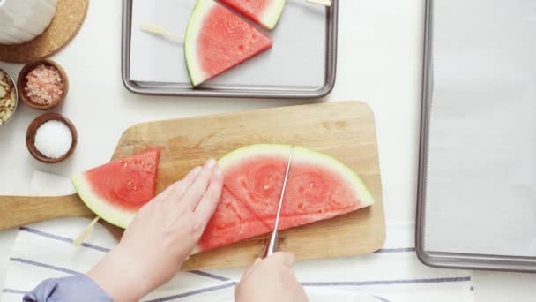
The range from the camera to the small wooden bowl at (34, 130) is 41.7 inches.
The actual distance between the popsicle stick at (160, 31) and the watermelon wedge at (264, 191) is close to 10.1 inches.
Along the camera's viewing axis, pixel (390, 217) is 42.3 inches out.
Along the camera's viewing axis, the popsicle stick at (160, 31) is 42.0 inches out.
The camera sees the watermelon wedge at (264, 191) at a depth of 41.6 inches.
